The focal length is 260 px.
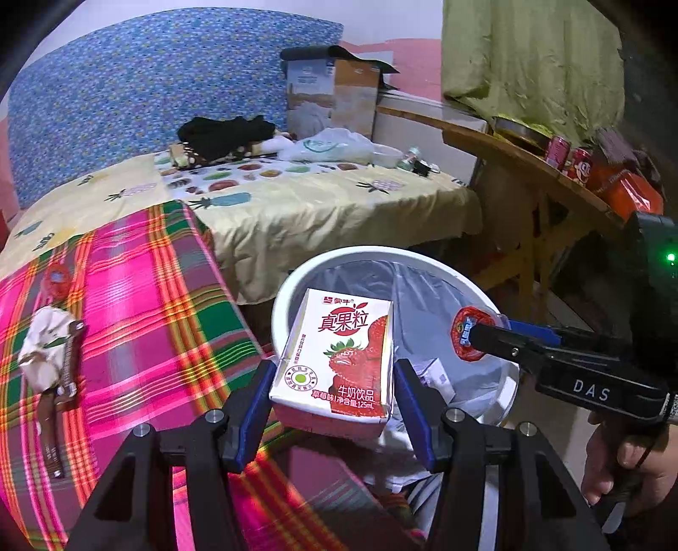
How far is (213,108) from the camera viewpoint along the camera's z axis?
0.947 m

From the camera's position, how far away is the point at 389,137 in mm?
1158

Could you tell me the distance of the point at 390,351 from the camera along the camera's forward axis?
120mm

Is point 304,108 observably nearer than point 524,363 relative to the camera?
No

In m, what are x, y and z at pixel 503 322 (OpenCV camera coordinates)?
(0.134, 0.021, 0.178)

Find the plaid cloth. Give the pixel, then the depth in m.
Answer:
(140, 296), 0.208 m

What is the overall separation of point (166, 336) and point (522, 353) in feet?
0.834

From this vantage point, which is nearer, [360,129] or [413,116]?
[413,116]

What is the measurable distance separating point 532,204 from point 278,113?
1341 millimetres

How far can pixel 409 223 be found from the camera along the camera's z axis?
2.469 feet

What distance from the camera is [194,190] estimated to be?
60.9cm

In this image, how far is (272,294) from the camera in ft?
2.025

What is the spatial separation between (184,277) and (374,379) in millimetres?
223

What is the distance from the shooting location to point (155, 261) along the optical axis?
0.249 m

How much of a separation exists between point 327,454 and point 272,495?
44 millimetres

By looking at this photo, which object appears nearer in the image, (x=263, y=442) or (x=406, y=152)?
(x=263, y=442)

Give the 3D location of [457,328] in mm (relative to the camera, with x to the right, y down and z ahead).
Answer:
(88, 23, 176)

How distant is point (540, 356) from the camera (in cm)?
9.5
